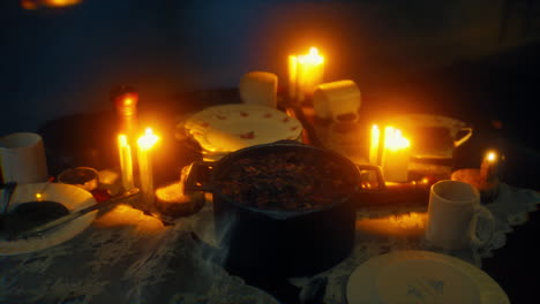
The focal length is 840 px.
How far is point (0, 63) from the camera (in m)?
1.711
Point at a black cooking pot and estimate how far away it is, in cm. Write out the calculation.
Pixel: (280, 227)
Opposite edges: (186, 188), (354, 229)
Span in pixels = sqrt((354 - 186)**2 + (229 - 188)**2) = 173 px
Actual span ~ 25.3 cm
Depth = focal length * actual span / span in pixels = 840 * 25.3 / 173 = 122.8 cm
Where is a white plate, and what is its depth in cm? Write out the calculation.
Pixel: (240, 127)
Opposite edges: (177, 127), (301, 126)
Span in pixels = sqrt((301 - 177)**2 + (127 - 126)**2) = 124 px
Actual span ~ 24.3 cm
Depth = focal length * actual span / span in pixels = 840 * 24.3 / 124 = 164.6 cm
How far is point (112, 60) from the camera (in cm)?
187.5
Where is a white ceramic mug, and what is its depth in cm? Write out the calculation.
Pixel: (456, 215)
Opposite edges: (444, 180), (465, 245)
Span in pixels = sqrt((465 - 444)**2 + (245 - 180)**2) = 68 px
Actual span ~ 10.9 cm
Depth = focal length * actual span / span in pixels = 840 * 10.9 / 68 = 134.6 cm
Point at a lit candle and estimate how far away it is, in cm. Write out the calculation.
Pixel: (147, 167)
Opposite edges: (147, 129), (147, 210)
Span in pixels = 210 - 129 = 81 px
Actual span ~ 13.8 cm
Depth = focal length * actual span / span in pixels = 840 * 13.8 / 81 = 143.1 cm
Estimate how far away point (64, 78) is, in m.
1.820
